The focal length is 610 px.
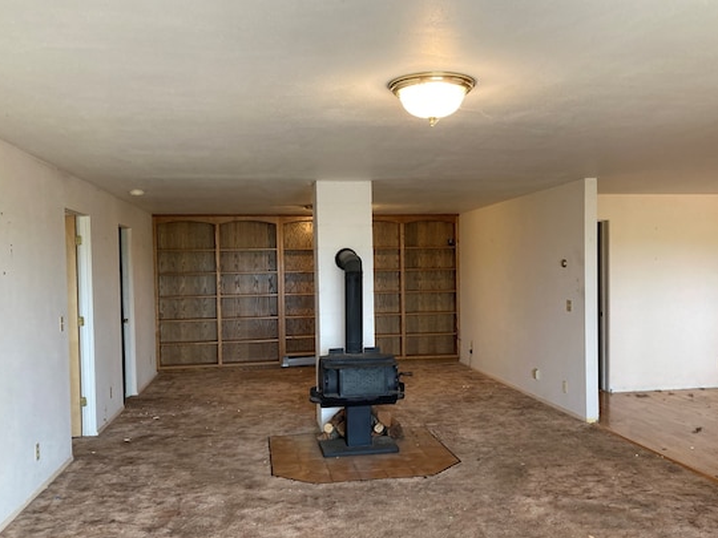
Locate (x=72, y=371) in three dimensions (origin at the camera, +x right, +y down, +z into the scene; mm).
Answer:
(-2408, 862, 5156)

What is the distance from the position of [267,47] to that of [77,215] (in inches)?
146

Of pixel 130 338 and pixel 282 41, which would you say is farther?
pixel 130 338

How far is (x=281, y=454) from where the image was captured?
4.65m

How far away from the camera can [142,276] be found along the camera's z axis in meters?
7.69

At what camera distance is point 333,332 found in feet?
17.4

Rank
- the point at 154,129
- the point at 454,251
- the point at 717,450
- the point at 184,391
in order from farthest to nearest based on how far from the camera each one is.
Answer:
the point at 454,251 → the point at 184,391 → the point at 717,450 → the point at 154,129

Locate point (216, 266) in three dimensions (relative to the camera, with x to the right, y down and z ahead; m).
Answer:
(-2.08, -0.04, 8.95)

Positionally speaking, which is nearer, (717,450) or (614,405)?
(717,450)

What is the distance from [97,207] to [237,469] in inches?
109

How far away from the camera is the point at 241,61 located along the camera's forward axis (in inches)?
89.6

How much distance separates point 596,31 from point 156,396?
6.28 m

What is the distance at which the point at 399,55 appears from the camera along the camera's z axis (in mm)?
2227

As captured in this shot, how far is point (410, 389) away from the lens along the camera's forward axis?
280 inches

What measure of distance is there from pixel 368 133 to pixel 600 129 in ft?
4.30

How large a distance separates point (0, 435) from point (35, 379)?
0.59 m

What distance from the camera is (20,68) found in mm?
2312

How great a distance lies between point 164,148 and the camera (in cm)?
385

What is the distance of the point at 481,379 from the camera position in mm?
7757

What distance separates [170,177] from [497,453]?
3409mm

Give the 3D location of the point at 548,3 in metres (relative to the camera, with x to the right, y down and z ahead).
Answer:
(0.55, -0.78, 1.81)

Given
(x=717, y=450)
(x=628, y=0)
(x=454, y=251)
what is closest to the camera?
(x=628, y=0)

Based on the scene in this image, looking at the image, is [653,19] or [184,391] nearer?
[653,19]
